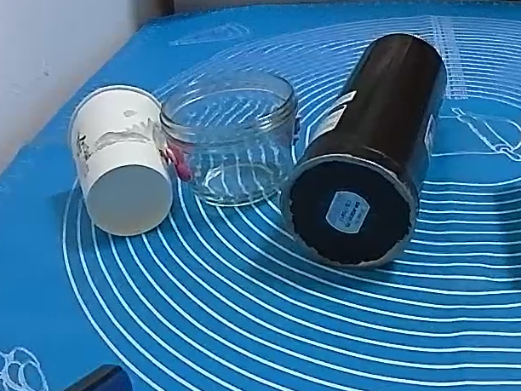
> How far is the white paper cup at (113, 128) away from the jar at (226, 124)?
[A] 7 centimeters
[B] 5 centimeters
A
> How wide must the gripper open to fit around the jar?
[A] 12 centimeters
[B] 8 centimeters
B
